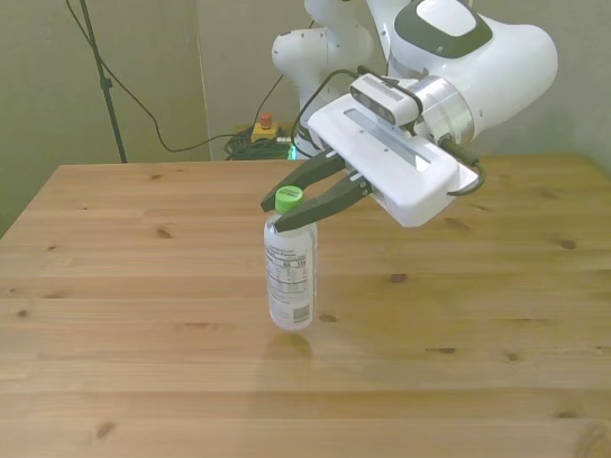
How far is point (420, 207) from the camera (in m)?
0.390
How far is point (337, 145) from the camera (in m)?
0.481
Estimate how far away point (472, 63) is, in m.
0.451
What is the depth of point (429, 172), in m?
0.404
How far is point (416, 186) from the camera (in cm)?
39.8
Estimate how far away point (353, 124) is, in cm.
49.6
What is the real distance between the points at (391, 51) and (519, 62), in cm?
13.4
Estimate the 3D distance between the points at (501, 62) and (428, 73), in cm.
6.9
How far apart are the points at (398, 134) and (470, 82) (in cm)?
8.6
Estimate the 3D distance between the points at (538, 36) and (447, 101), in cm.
12.4
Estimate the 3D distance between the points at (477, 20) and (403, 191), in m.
0.212
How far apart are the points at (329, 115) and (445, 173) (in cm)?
17.0
